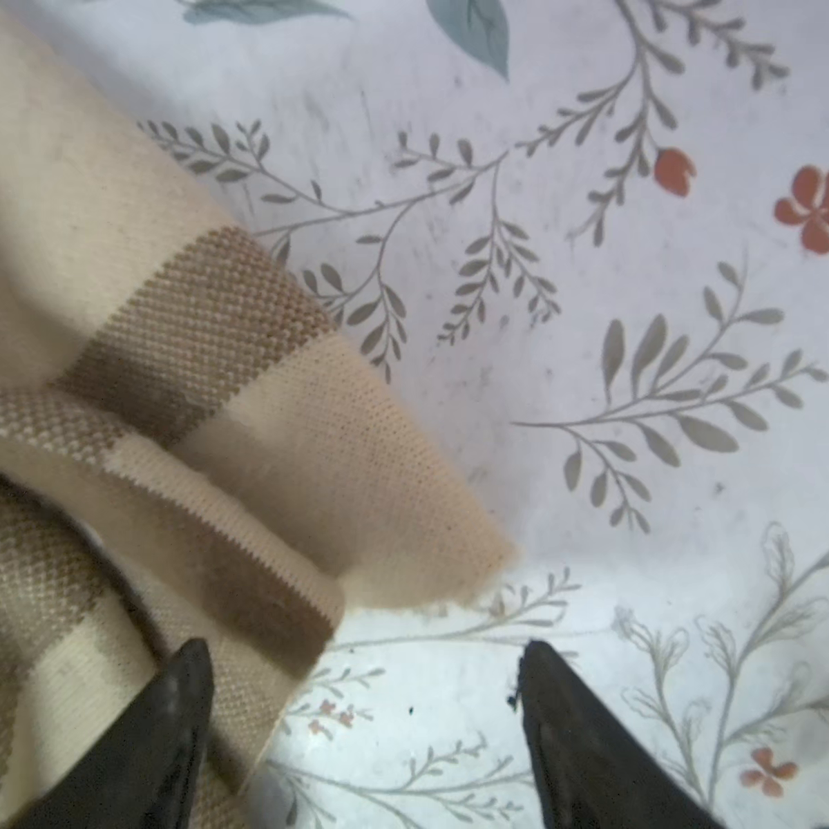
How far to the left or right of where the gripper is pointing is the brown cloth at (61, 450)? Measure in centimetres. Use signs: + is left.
6.1
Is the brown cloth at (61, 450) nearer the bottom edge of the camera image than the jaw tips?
no
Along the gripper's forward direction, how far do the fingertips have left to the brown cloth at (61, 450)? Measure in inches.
0.6
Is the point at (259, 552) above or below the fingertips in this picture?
above
